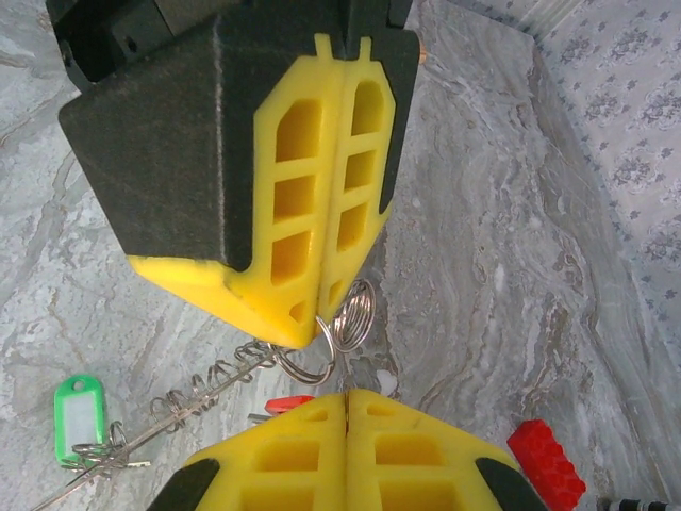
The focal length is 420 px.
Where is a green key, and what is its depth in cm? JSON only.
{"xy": [77, 407], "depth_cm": 22.6}
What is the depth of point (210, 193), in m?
0.061
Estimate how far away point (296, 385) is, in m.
0.286
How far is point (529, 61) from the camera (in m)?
0.654
